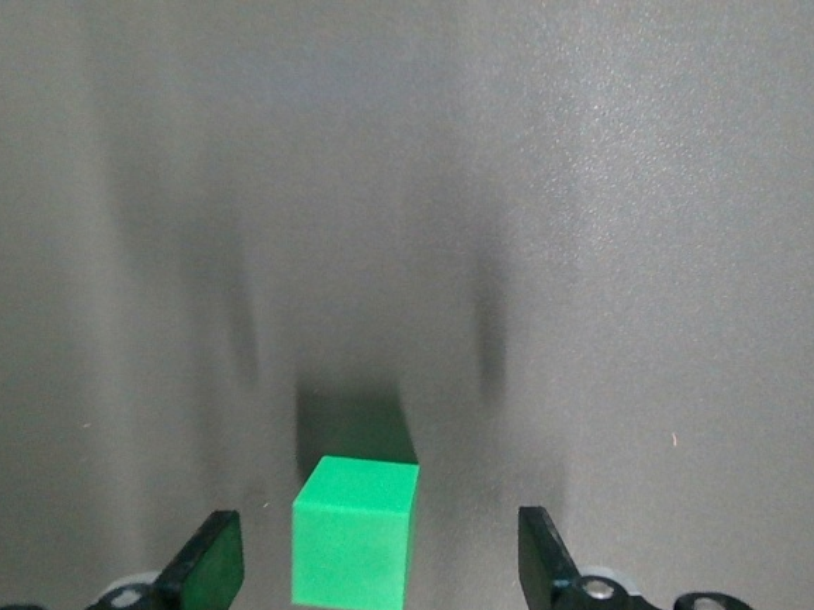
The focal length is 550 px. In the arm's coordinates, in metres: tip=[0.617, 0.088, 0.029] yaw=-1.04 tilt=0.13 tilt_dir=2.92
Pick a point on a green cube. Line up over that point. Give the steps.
Green cube: at (355, 536)
Where the gripper would land: (381, 550)
Offset right in the picture ≈ -0.008 m
Offset up in the picture ≈ 0.005 m
Picture right, in the arm's axes = (cos(yaw), sin(yaw)) = (cos(-1.04), sin(-1.04)) = (0.506, -0.862)
Picture up, in the arm's axes = (-sin(yaw), cos(yaw)) = (0.862, 0.506)
Move = offset right * picture right + offset up * picture up = -0.008 * (0.506, -0.862) + 0.005 * (0.862, 0.506) = (0.000, 0.009) m
New position = tip + move = (0.617, 0.088) + (0.000, 0.009) = (0.617, 0.097) m
Distance to move = sqrt(0.000^2 + 0.009^2) = 0.009 m
Already lined up (within 0.02 m)? 0.009 < 0.02, so yes
